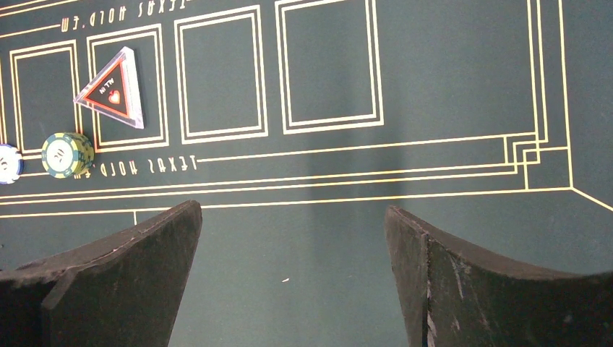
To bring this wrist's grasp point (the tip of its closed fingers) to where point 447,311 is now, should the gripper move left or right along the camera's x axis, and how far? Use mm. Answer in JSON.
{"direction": "right", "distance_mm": 45}

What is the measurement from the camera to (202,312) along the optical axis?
0.269 meters

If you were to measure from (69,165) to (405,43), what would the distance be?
0.974ft

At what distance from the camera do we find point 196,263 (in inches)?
10.57

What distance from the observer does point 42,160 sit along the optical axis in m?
0.274

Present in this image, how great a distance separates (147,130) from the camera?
27.5 centimetres

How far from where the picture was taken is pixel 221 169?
0.858 ft

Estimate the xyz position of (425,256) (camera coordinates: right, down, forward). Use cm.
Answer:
(3.8, 2.7, 9.7)

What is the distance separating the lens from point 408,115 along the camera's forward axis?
0.230 metres

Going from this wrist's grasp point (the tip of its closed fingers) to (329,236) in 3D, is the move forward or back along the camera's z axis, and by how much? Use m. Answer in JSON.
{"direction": "forward", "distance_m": 0.095}

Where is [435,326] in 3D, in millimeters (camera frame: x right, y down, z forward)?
(39, 45, 90)

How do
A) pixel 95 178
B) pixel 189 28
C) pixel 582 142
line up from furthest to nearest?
pixel 95 178
pixel 189 28
pixel 582 142

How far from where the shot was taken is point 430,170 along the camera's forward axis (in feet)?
0.748

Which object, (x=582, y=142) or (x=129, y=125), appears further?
(x=129, y=125)

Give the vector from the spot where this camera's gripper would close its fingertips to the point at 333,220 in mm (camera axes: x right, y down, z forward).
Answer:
(30, 20, 94)

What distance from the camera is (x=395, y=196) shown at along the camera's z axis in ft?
0.766

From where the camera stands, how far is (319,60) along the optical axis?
243 mm

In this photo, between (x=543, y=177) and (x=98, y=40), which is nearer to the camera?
(x=543, y=177)

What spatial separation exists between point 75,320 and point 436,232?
0.103 meters

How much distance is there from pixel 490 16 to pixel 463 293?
0.221 meters

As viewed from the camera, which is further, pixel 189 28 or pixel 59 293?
pixel 189 28

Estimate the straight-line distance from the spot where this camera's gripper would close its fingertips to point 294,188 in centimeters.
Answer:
10.0

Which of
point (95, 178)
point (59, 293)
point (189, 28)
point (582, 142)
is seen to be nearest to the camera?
point (59, 293)

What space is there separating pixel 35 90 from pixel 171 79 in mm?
149

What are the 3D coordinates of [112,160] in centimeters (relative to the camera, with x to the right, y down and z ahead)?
(-17.6, -1.0, 28.3)

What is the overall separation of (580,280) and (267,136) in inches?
8.85

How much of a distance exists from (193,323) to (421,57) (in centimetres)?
28.8
